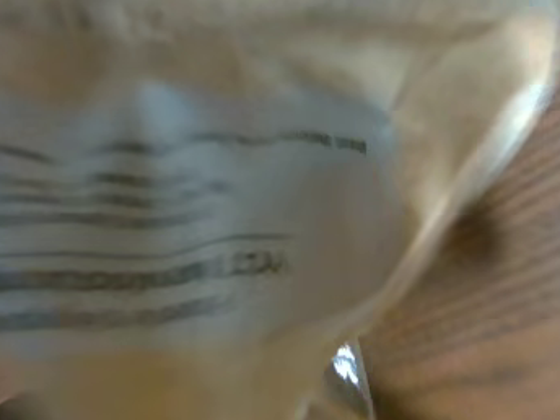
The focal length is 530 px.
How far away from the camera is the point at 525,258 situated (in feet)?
0.378

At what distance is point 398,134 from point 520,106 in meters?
0.026

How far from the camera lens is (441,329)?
129 mm

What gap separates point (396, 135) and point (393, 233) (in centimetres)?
2.3

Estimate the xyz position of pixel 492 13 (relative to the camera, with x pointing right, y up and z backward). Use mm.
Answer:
(41, 38, -96)

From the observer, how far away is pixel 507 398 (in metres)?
0.130

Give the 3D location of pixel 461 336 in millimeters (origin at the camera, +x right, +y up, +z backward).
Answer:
(45, -32, -128)

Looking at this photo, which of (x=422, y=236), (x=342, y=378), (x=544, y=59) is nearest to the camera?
(x=544, y=59)

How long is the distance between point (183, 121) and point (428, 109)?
0.055 metres

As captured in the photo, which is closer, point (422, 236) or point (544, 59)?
point (544, 59)

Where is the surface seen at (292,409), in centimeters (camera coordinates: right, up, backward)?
(0.4, -5.4, -14.6)

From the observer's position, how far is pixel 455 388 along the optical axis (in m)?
0.134

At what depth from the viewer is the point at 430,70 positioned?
10.3cm

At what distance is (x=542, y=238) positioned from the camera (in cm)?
11.2

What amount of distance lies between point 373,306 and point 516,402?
46mm

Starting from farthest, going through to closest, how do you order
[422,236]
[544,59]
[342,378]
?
[342,378]
[422,236]
[544,59]

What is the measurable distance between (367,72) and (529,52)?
0.033 meters

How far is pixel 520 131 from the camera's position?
4.09 inches

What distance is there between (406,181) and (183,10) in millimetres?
59

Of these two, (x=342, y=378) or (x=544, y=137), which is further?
(x=342, y=378)

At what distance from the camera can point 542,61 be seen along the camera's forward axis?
97mm

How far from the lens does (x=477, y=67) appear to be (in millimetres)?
100
